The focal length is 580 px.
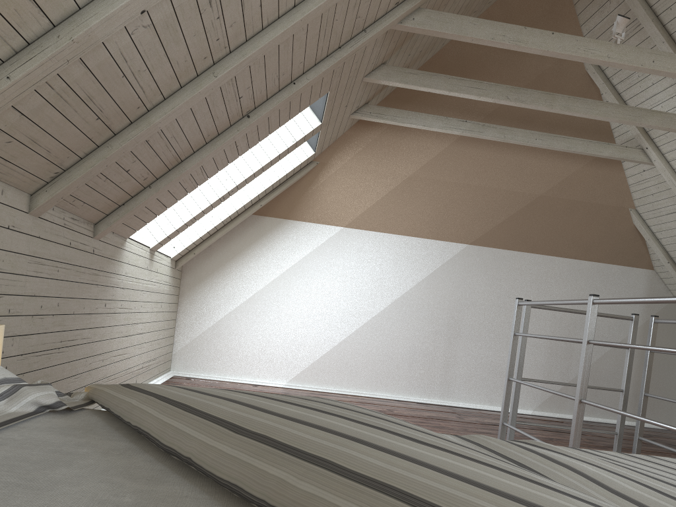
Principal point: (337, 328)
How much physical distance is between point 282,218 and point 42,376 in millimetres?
2753

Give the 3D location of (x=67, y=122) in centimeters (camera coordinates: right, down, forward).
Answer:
(-70, -53, 150)

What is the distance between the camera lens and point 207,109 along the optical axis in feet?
6.73

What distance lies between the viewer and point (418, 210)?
14.6 feet

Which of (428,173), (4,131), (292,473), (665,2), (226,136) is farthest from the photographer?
(428,173)

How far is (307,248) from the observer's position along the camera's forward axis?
14.8 feet

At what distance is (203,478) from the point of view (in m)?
0.52

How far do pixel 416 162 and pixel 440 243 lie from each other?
0.71 m

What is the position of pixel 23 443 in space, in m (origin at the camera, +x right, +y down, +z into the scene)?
(-0.30, 0.11, 0.56)

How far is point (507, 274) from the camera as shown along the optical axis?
4.67 m

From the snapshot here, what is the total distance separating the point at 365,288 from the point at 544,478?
4163mm

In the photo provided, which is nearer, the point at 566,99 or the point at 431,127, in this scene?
the point at 566,99

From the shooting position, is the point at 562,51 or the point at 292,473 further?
the point at 562,51

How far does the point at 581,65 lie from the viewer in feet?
12.5

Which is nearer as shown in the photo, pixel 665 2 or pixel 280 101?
pixel 280 101

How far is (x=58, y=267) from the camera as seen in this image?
200 cm

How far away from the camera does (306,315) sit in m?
4.52

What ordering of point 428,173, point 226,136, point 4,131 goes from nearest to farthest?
point 4,131
point 226,136
point 428,173

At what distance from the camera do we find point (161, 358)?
13.2 ft

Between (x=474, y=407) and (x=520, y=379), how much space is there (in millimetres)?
1411

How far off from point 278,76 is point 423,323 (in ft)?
8.86

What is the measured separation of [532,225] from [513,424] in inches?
74.9

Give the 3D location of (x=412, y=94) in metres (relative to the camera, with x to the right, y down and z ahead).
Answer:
(0.50, -1.58, 3.90)
